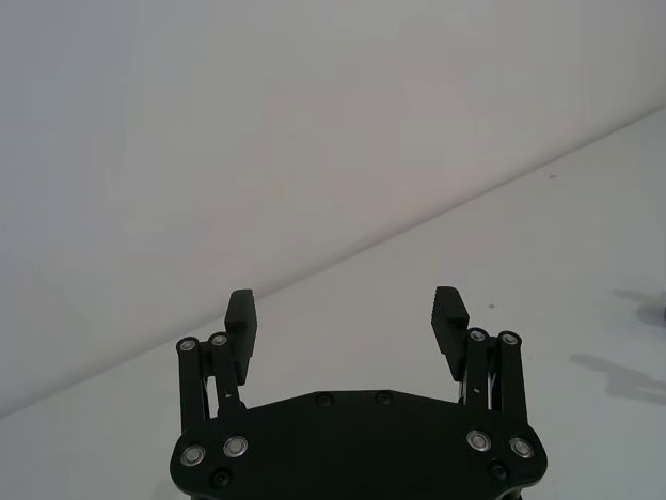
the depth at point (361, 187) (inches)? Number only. 17.5
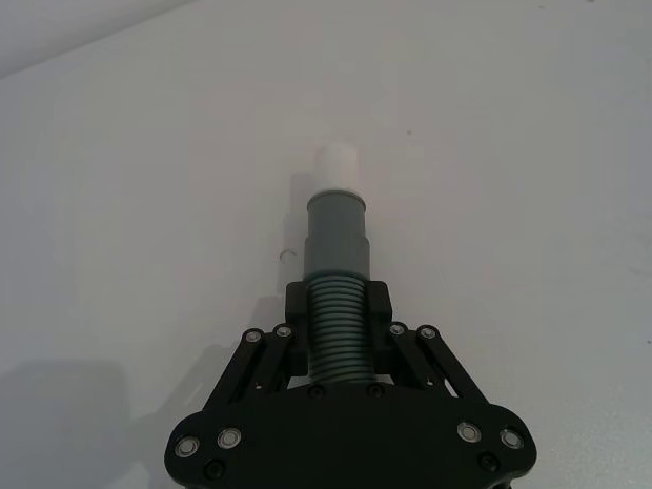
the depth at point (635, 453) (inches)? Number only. 6.2
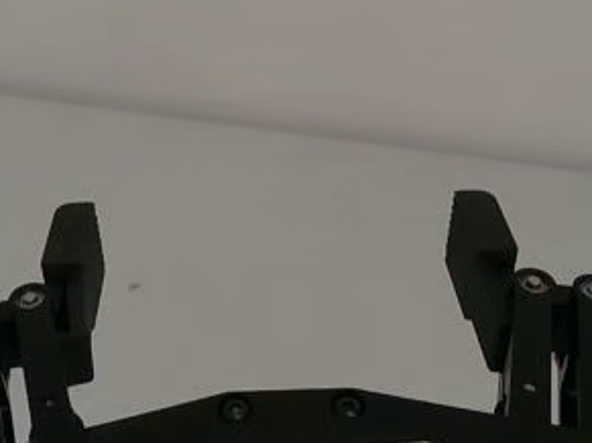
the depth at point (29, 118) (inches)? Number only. 18.7
